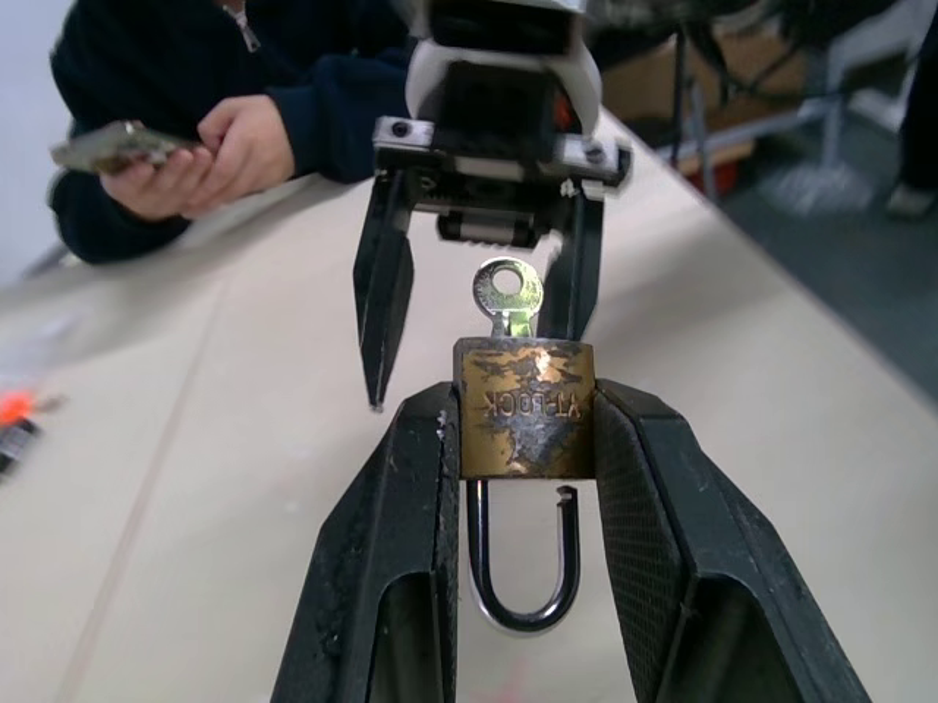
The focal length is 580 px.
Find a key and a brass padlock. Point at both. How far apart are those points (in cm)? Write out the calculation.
Key: pixel (506, 293), depth ≈ 12.0 cm
Brass padlock: pixel (525, 409), depth ≈ 9.9 cm
Difference in the image plane ≈ 2.2 cm
Depth difference = 12.0 - 9.9 = 2.1 cm
Distance = √(difference in the image plane² + depth difference²) = √(2.2² + 2.1²) = 3.0 cm
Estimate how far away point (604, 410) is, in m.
0.094
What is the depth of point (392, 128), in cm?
15.8
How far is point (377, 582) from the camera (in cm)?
5.8
